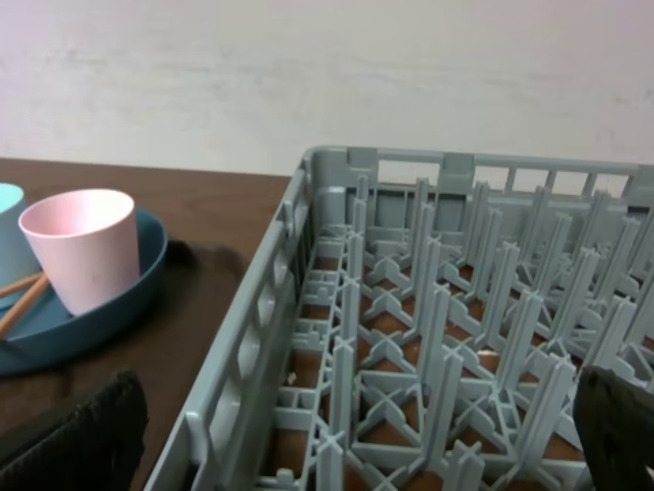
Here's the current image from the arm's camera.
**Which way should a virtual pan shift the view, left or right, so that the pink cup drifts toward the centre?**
left

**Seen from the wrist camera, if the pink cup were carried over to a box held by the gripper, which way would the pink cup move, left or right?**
right

